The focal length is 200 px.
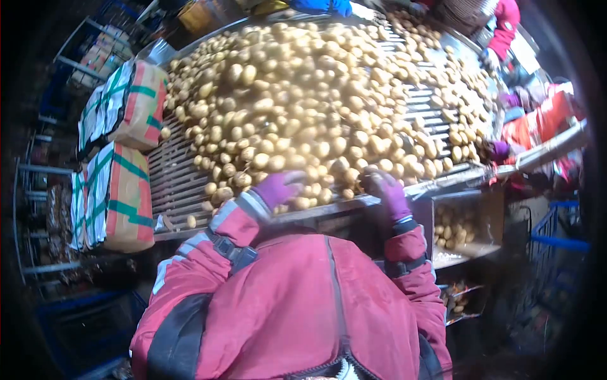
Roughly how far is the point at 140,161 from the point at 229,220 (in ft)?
2.055

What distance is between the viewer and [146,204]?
2.026 ft

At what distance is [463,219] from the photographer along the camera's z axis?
0.618m

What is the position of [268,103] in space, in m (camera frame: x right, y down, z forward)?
(-0.086, -0.250, 0.505)

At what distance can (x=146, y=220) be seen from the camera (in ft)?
1.965

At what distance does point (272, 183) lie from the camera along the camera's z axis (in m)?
0.417

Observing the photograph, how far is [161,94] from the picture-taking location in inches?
25.12

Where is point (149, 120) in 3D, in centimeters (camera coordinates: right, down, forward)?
(-62.5, -30.2, 59.7)

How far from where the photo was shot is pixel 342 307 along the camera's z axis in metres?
0.182

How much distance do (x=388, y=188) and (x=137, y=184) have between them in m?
0.851

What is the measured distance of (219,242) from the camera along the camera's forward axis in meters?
0.349

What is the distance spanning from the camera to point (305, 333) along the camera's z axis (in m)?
0.144

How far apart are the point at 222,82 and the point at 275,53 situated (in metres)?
0.249

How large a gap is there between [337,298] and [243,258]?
0.736 feet

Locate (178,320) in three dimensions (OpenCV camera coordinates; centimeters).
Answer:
(-12.9, 13.7, 14.5)

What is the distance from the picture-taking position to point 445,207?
2.170 ft
